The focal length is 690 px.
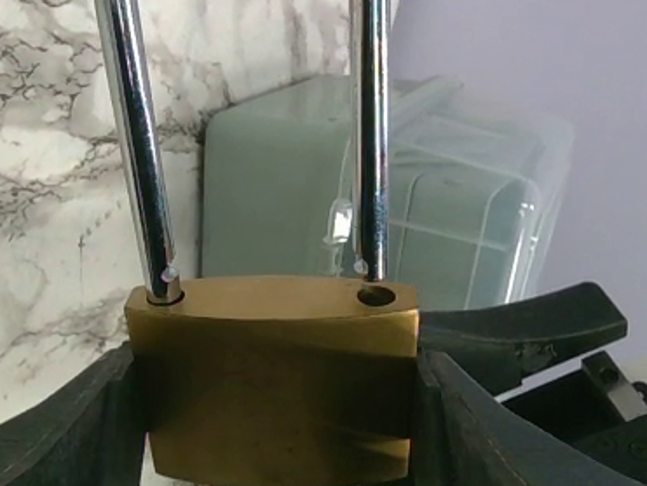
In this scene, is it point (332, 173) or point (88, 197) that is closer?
point (88, 197)

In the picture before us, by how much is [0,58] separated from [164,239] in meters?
0.209

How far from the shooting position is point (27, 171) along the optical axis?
1.041ft

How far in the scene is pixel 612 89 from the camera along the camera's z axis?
0.683 m

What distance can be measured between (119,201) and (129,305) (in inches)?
10.53

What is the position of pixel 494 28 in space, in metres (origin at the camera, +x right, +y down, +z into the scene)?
(0.178, -0.223, 0.726)

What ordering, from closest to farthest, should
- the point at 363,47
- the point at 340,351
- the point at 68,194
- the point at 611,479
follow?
the point at 611,479 → the point at 363,47 → the point at 340,351 → the point at 68,194

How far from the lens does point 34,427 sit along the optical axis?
0.315 feet

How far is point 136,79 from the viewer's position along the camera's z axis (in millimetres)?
112

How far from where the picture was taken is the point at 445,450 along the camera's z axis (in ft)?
0.335

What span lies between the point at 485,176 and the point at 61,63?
22.7cm

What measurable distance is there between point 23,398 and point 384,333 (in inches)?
11.35

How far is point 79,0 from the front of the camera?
321 mm

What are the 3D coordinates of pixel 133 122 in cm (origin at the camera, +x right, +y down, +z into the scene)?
(-3.2, -2.0, 11.4)

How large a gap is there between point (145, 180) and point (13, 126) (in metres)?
0.217

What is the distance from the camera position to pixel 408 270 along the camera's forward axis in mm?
407

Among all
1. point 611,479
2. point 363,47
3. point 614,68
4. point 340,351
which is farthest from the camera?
point 614,68

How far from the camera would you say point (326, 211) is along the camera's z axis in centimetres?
39.9

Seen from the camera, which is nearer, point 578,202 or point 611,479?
point 611,479

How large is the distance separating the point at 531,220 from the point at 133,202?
0.974ft

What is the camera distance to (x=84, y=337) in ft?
1.271

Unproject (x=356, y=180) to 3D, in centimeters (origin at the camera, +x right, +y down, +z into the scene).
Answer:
(0.6, -1.1, 12.1)

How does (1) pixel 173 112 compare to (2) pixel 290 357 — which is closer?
(2) pixel 290 357
